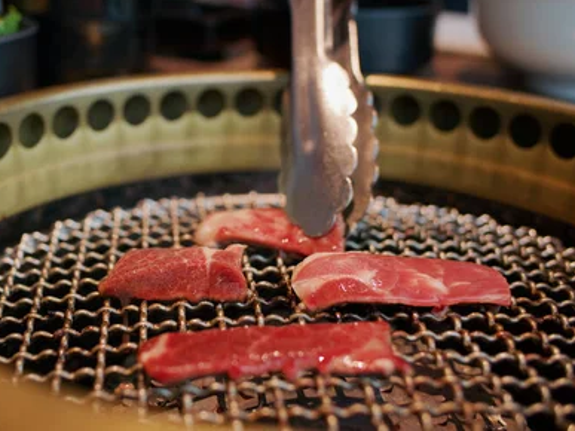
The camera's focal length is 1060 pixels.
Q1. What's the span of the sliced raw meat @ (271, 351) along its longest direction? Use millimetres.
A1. Roughly 97 millimetres

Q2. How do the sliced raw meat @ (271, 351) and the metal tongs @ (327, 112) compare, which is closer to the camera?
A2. The sliced raw meat

